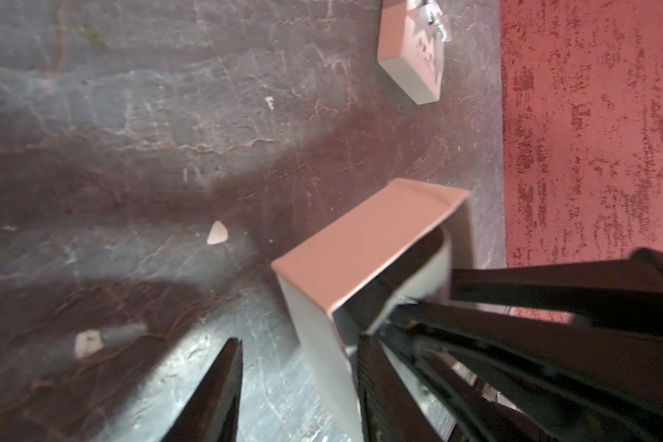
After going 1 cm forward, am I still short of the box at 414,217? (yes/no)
yes
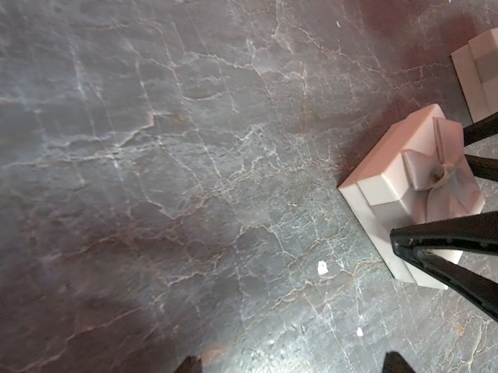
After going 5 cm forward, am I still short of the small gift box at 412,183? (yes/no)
yes
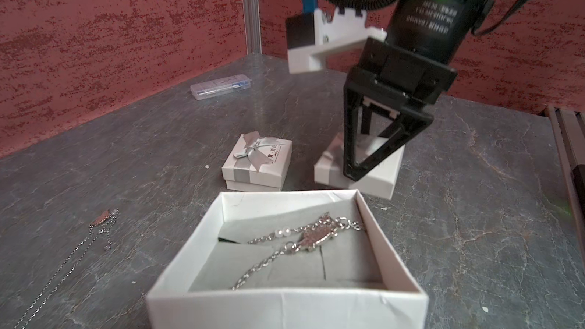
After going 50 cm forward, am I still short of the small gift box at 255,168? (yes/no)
no
